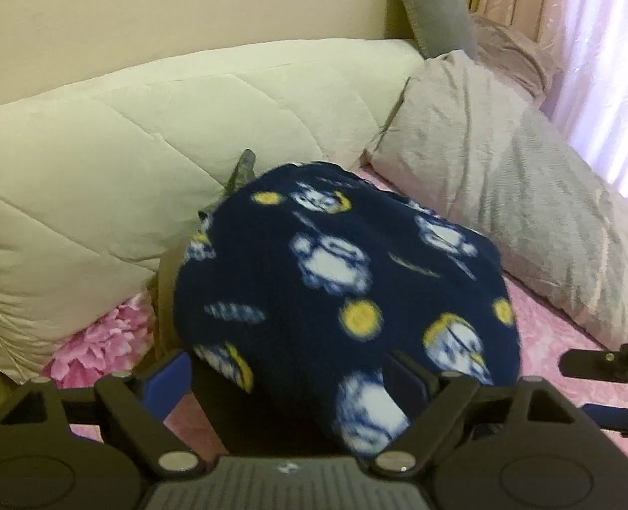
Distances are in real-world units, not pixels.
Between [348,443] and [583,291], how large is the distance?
64.8 cm

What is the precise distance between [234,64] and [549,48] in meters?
1.538

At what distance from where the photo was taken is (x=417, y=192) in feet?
2.526

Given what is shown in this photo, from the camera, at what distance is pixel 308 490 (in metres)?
0.053

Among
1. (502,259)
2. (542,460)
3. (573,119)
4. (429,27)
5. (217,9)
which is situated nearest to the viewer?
(542,460)

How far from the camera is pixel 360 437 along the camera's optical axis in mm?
200

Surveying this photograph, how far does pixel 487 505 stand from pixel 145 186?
483mm

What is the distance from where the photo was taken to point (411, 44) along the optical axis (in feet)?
3.300

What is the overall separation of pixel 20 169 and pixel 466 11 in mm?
1339

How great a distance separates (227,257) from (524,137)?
2.547 ft

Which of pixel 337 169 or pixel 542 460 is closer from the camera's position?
pixel 542 460

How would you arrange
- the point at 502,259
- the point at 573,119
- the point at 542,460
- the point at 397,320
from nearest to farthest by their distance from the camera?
1. the point at 542,460
2. the point at 397,320
3. the point at 502,259
4. the point at 573,119

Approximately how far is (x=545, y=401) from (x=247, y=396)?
0.245 metres

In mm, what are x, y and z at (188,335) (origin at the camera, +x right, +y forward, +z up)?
(-91, 256, -59)

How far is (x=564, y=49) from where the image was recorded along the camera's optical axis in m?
1.207

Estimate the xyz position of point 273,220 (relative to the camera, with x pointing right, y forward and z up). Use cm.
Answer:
(-3.0, 28.0, 2.6)

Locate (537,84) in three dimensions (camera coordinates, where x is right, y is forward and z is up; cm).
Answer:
(98.3, 128.3, 74.2)

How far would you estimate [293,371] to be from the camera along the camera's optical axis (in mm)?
220

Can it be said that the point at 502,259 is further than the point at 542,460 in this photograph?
Yes

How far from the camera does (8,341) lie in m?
0.397

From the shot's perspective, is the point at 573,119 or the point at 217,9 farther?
the point at 573,119

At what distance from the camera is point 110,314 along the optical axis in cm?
47.7

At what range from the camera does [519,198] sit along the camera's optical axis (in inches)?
26.25
